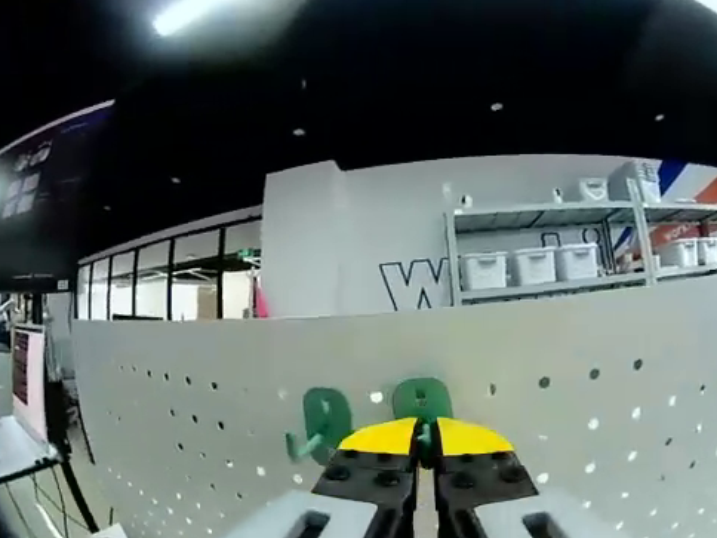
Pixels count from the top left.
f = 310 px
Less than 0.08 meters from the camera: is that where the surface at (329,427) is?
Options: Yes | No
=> No
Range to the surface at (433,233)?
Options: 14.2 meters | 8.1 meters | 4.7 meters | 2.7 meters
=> 2.7 meters
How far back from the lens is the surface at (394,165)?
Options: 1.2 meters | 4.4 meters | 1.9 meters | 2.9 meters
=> 2.9 meters
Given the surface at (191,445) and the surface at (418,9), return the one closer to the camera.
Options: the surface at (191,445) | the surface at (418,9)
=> the surface at (191,445)
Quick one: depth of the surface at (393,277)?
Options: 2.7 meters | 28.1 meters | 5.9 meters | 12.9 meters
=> 2.7 meters
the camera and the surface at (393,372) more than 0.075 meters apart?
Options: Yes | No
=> Yes
